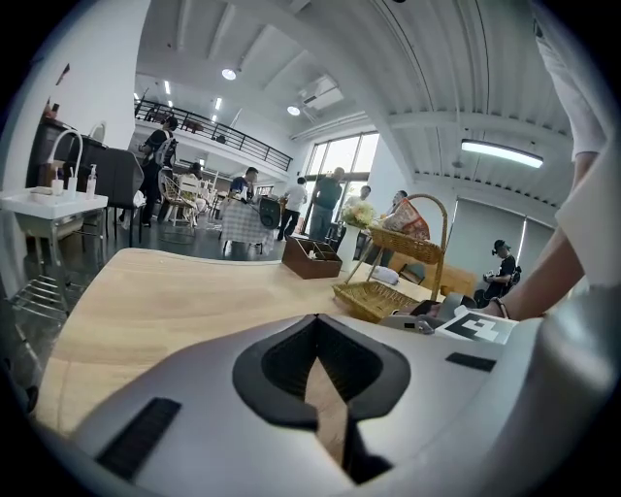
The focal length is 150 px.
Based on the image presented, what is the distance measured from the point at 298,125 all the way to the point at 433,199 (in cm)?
706.7

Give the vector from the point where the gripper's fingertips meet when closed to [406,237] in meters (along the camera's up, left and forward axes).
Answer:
(0.068, -0.171, 0.142)

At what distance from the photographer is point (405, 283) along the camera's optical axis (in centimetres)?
83.6

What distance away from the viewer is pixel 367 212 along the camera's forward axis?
66.4cm

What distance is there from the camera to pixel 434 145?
1.791 metres

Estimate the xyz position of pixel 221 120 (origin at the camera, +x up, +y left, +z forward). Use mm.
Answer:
(4467, 3251, 3820)

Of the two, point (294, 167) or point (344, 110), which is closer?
point (344, 110)

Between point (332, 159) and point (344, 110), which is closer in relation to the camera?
point (344, 110)

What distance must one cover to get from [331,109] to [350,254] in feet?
19.293

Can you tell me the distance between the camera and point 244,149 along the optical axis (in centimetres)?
464.6

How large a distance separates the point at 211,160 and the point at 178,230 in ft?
14.016

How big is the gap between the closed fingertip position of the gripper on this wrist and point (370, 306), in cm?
31.6

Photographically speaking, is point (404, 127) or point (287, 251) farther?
point (404, 127)

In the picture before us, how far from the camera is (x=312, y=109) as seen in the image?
424.2 cm

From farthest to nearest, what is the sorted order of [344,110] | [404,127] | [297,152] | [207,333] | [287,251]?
[297,152]
[344,110]
[404,127]
[287,251]
[207,333]

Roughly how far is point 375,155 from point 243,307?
4.764m

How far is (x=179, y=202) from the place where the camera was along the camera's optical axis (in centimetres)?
129.9

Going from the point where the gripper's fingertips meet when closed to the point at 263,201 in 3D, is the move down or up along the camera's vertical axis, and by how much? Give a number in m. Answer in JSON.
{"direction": "up", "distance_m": 0.592}

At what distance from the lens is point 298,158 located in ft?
18.739

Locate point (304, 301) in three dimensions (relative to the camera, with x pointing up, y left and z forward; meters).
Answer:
(-0.138, 0.019, 0.342)

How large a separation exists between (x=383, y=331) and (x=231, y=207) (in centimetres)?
183.4

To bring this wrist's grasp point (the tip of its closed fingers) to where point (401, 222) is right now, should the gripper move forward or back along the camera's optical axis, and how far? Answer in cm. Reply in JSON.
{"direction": "forward", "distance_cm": 14.3}

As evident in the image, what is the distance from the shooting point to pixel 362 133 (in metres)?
4.071

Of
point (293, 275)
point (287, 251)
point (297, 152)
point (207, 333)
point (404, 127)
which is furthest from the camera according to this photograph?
point (297, 152)

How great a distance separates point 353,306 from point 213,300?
28.4 cm

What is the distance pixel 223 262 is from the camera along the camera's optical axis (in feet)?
1.335

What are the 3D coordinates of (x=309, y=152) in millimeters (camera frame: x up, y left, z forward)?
(3730, 125, 5374)
